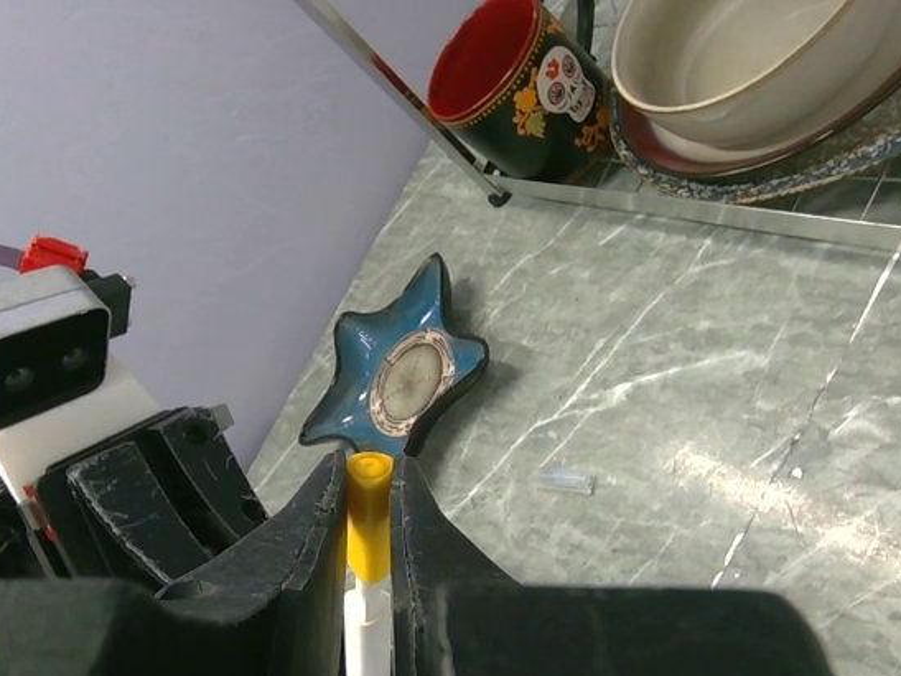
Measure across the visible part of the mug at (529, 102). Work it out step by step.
Actual size ≈ 14.6 cm
Edge pixels: (458, 31), (591, 164)
Size in the image = √((591 − 458)² + (164 − 31)²) = 188 px
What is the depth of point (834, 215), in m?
0.36
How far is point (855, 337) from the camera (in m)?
0.34
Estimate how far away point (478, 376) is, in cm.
49.8
